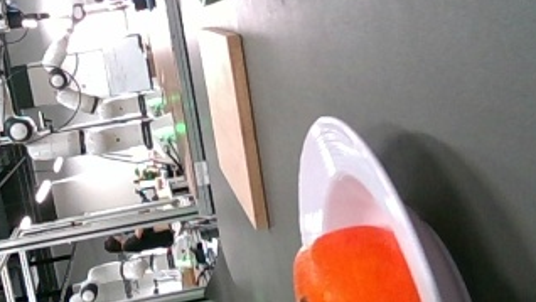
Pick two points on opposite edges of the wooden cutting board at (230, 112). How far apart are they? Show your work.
True size ~ 23.4 cm
Opposite edges: (218, 29), (246, 212)
Apparent size = sqrt((246 - 218)**2 + (212 - 29)**2) = 185 px
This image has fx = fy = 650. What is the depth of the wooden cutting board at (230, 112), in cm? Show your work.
Distance from the camera = focal length * true size / apparent size = 650 * 23.4 / 185 = 82.2 cm
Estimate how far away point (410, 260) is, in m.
0.241
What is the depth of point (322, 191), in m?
0.375
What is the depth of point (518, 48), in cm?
21.3
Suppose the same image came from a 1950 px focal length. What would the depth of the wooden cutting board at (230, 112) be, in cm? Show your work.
Distance from the camera = focal length * true size / apparent size = 1950 * 23.4 / 185 = 246.6 cm
